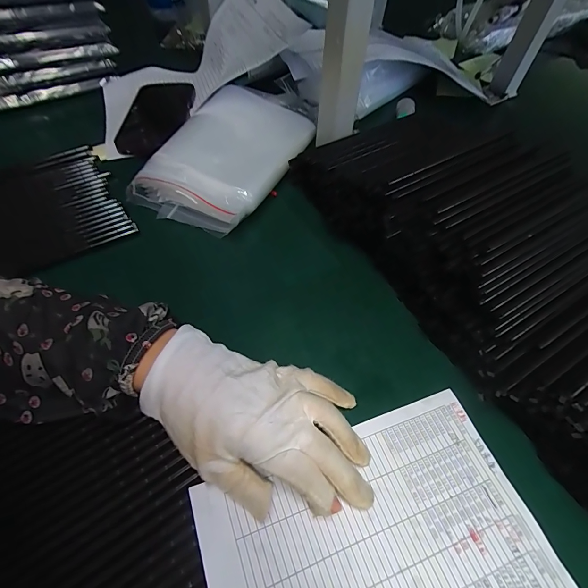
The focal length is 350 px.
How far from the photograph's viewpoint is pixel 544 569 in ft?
0.699

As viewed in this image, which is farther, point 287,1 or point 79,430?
point 287,1

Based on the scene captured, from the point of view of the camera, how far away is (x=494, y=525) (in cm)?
22.5

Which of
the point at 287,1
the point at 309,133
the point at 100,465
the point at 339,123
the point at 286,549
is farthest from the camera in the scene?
the point at 287,1

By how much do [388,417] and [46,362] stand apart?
9.25 inches

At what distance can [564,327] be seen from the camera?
0.893 feet

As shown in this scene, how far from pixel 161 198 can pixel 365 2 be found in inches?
10.30

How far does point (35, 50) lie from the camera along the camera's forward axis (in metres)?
0.475

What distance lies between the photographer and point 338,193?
1.155 feet

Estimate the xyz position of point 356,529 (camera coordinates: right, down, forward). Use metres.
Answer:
(0.040, 0.152, 0.220)

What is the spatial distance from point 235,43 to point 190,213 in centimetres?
33.0

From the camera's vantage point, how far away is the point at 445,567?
211 mm

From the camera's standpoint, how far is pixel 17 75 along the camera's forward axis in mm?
471

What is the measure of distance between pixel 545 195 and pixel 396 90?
30.2cm

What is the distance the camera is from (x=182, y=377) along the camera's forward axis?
8.29 inches

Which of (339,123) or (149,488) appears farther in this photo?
(339,123)

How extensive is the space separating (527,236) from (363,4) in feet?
0.800

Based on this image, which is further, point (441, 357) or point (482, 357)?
point (441, 357)

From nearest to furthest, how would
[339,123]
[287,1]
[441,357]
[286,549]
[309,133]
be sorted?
1. [286,549]
2. [441,357]
3. [339,123]
4. [309,133]
5. [287,1]

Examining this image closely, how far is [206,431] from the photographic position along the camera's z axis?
0.200 m

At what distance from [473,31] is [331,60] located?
0.454m

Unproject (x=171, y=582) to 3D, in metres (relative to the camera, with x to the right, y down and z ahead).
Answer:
(-0.071, 0.167, 0.194)

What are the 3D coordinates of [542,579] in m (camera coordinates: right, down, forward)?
(0.152, 0.175, 0.210)
